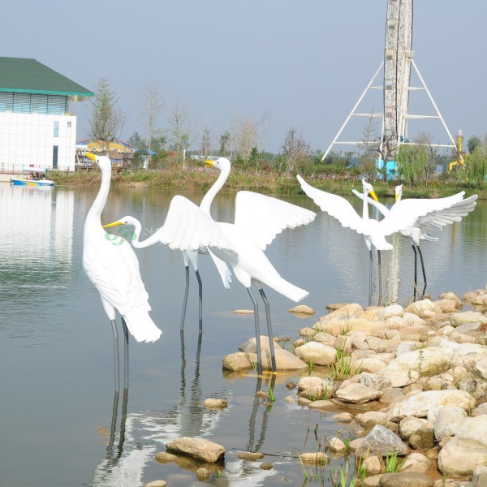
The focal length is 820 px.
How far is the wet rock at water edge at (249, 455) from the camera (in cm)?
610.2
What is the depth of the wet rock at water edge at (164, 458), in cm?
596.1
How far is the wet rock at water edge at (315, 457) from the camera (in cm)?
596.5
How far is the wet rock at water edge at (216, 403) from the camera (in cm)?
730.1
